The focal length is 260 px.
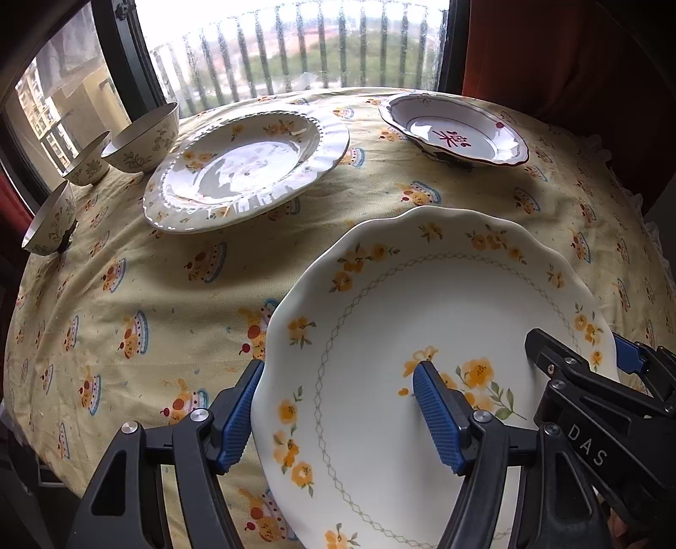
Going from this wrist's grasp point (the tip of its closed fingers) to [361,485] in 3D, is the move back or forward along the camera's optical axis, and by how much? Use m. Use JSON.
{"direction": "back", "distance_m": 0.032}

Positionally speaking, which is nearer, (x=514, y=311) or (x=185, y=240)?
(x=514, y=311)

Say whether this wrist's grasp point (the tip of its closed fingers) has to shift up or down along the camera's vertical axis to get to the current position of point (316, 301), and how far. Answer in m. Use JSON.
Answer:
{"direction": "up", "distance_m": 0.032}

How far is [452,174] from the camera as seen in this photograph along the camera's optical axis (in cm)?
21.7

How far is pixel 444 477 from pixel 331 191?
0.221 meters

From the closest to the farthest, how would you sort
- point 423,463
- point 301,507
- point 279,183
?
1. point 301,507
2. point 423,463
3. point 279,183

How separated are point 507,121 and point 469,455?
48.0 centimetres

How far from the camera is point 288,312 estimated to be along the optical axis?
115 millimetres

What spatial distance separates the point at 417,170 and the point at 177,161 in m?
0.249

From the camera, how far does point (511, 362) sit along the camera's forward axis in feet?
0.419

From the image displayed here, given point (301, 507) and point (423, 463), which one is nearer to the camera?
point (301, 507)

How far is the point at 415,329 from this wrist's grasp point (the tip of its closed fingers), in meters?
0.046

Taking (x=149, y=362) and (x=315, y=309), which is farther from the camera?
(x=149, y=362)

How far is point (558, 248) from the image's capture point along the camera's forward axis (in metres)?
0.177

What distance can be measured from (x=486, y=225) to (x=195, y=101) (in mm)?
737

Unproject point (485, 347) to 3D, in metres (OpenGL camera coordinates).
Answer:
(0.085, -0.031, -0.134)

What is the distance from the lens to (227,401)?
3.27 inches

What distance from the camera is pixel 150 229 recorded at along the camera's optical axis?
202 millimetres

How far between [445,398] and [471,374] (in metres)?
0.057

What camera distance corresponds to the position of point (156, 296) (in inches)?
6.66

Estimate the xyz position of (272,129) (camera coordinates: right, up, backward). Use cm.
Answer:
(-7.7, 18.7, -24.3)

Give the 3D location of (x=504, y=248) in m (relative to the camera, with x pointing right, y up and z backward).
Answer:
(0.107, 0.031, -0.145)

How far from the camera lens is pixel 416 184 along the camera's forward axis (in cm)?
21.2

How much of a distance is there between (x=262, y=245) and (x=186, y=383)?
11.3 centimetres

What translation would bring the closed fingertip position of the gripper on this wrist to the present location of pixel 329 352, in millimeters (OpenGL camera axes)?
(-5, 7, 6)

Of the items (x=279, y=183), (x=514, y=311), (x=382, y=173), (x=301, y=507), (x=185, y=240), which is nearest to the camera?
(x=301, y=507)

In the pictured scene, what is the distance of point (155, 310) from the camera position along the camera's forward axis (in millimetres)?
164
